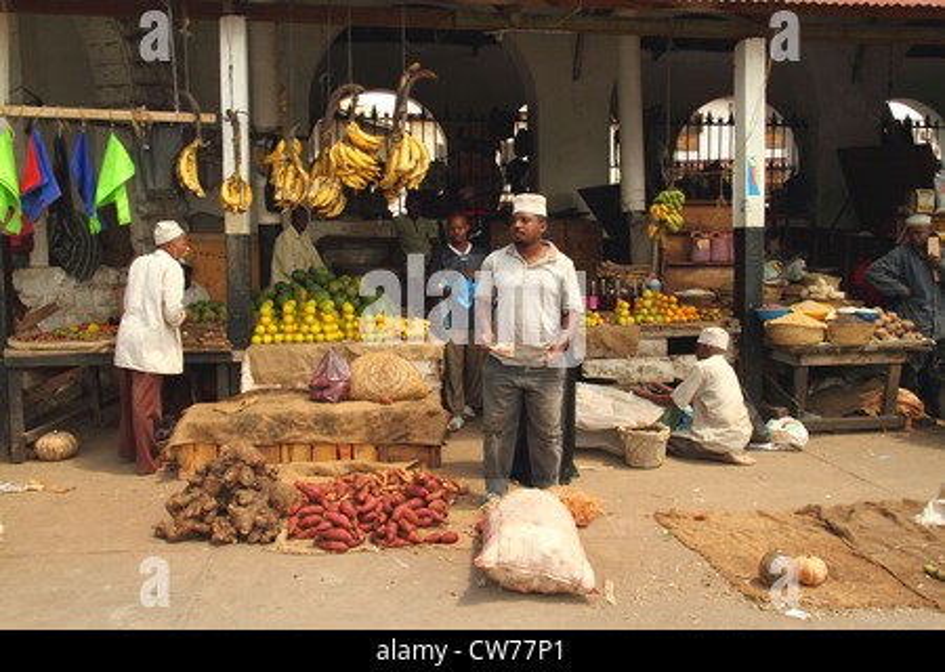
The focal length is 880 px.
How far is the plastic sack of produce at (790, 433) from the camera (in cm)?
736.7
